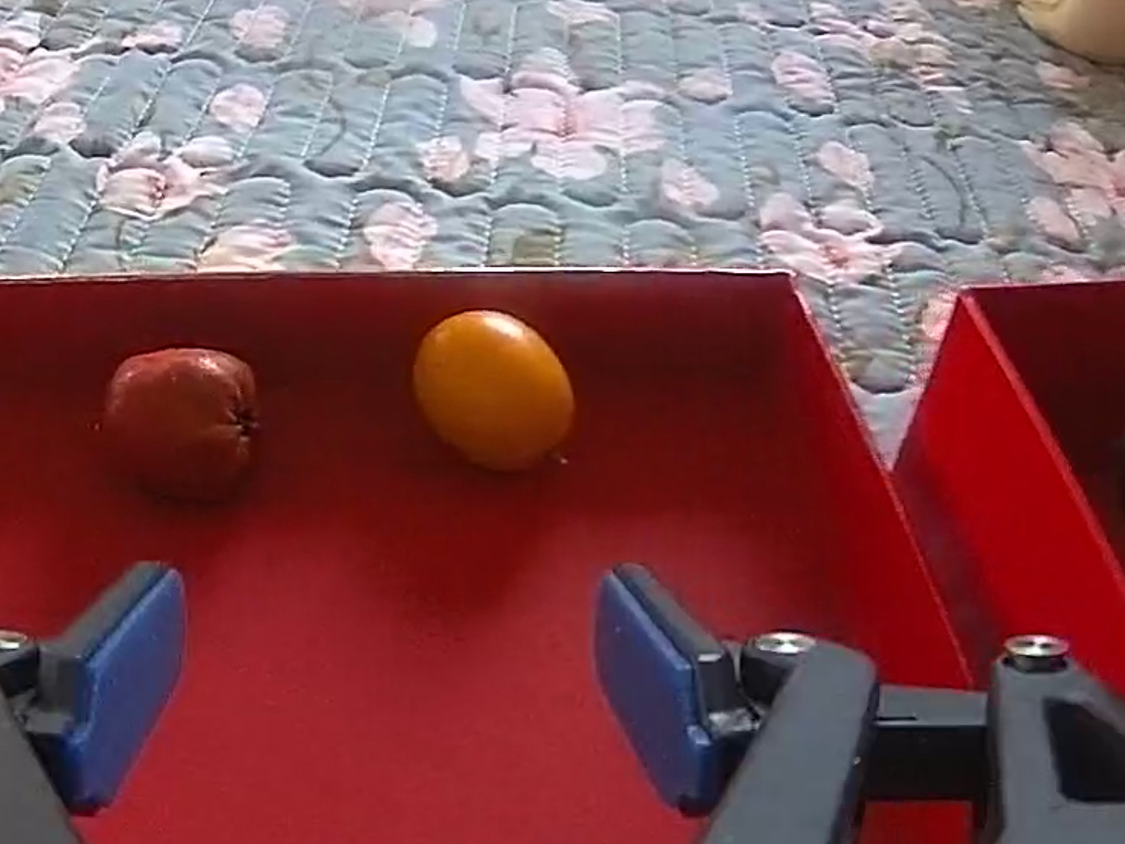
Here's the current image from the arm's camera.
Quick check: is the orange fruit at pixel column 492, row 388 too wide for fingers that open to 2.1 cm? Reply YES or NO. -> YES.
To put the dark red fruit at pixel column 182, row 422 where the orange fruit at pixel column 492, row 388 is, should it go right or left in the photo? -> right
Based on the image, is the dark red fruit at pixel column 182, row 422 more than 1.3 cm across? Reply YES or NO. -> YES.
